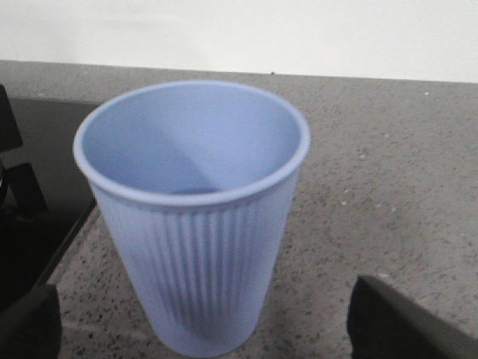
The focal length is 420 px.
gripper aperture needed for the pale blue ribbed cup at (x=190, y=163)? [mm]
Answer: Approx. 73mm.
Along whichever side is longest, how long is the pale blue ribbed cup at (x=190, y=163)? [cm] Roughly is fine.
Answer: Approx. 11cm.
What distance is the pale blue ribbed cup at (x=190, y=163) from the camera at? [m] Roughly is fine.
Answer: Approx. 0.20m.
